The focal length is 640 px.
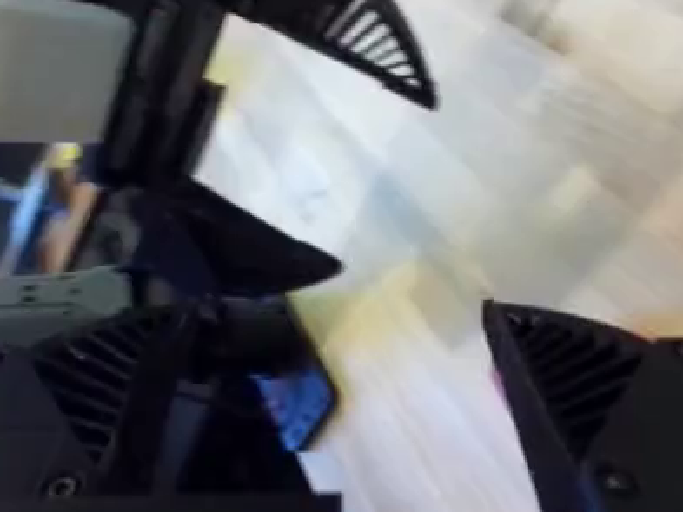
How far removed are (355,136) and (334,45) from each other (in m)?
0.286

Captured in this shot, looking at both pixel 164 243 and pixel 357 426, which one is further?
pixel 357 426

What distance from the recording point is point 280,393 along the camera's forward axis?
54.2 cm

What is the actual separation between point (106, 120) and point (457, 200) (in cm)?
24.7

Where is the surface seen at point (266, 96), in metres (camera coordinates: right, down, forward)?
(-0.081, -0.174, 0.689)

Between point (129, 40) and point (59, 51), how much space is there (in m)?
0.029

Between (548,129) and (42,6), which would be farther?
(548,129)

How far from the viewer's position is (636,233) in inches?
13.25

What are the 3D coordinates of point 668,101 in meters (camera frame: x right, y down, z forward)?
(0.172, -0.082, 0.337)

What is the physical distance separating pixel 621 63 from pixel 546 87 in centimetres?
4.8

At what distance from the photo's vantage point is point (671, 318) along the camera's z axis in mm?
315

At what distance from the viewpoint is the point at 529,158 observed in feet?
1.314

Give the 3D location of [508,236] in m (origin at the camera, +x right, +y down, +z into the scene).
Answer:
(0.105, -0.012, 0.401)

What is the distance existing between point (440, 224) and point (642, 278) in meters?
0.151

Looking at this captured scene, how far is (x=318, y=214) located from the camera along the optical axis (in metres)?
0.569

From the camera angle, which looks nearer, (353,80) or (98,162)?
(98,162)

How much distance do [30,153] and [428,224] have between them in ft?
6.459

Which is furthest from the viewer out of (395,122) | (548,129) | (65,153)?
(65,153)

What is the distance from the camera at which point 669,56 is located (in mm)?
341

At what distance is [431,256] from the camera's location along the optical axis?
45.0cm

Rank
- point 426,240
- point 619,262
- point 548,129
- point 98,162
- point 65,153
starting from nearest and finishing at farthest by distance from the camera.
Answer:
point 98,162 → point 619,262 → point 548,129 → point 426,240 → point 65,153

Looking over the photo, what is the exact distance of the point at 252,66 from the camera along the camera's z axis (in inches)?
28.72

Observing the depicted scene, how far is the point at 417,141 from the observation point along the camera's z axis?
48.5cm
